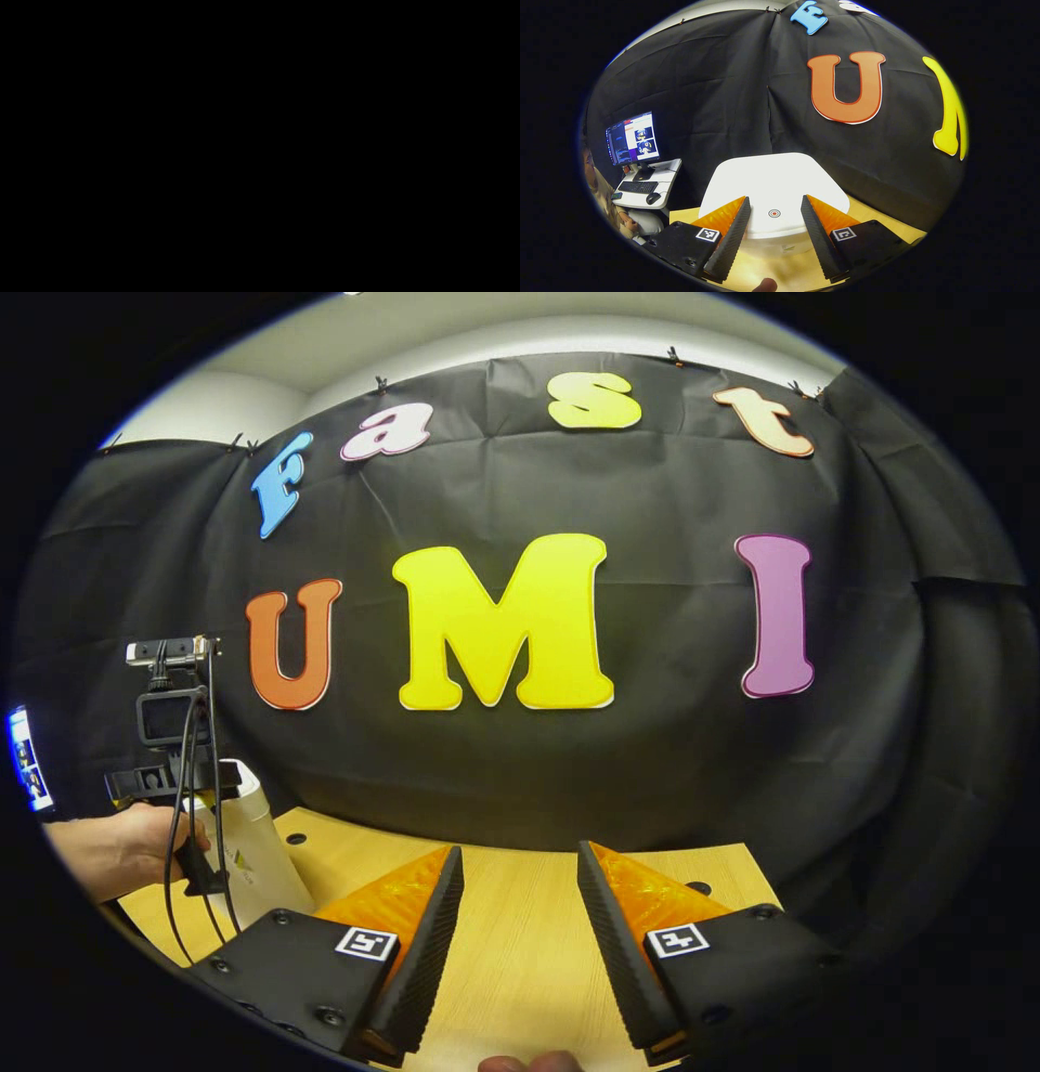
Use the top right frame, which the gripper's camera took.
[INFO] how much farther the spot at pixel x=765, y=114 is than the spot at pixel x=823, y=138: 22 centimetres
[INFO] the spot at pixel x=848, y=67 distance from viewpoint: 31 centimetres
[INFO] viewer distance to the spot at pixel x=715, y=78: 55 centimetres
